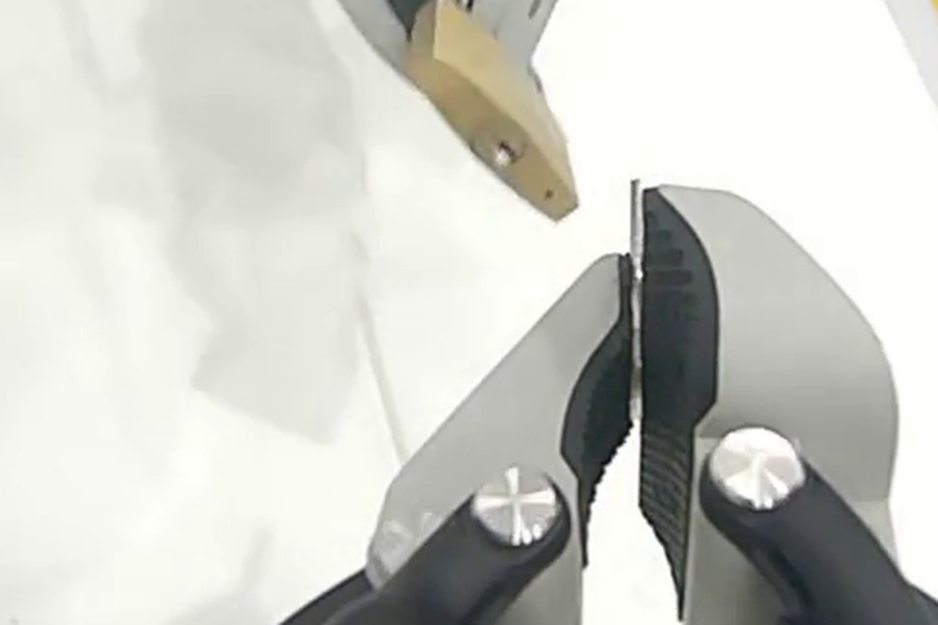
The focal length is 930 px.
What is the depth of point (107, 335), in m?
0.26
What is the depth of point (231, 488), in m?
0.26
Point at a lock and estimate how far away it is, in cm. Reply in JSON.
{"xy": [496, 107], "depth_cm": 19.2}
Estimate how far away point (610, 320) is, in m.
0.11
